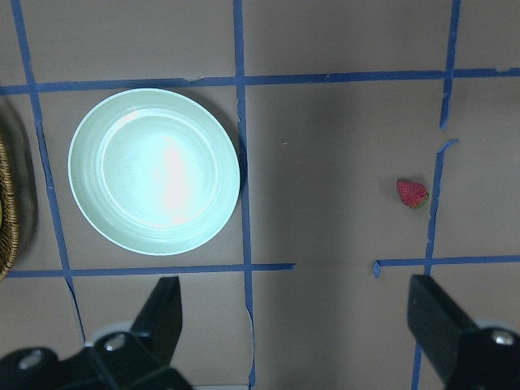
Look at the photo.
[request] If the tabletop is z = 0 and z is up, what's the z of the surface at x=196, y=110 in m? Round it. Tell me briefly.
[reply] It's 0.02 m up.
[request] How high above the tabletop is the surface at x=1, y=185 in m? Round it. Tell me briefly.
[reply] Its height is 0.02 m.
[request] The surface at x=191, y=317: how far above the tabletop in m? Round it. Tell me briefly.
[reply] Its height is 0.00 m.
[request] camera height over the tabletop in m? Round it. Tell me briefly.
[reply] It's 0.45 m up.
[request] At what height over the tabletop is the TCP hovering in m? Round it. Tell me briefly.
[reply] I'd estimate 0.31 m.
